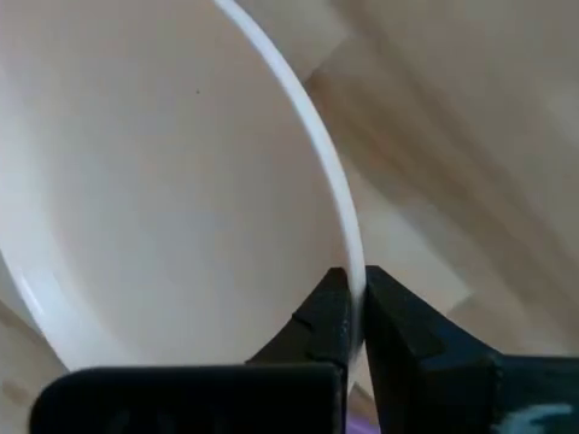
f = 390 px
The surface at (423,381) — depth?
Approximately 0.057 metres.
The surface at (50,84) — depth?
Approximately 0.149 metres.
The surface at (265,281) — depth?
Approximately 0.131 metres.
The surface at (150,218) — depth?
Approximately 0.150 metres.
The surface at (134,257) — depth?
Approximately 0.157 metres.
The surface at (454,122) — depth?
Approximately 0.190 metres.
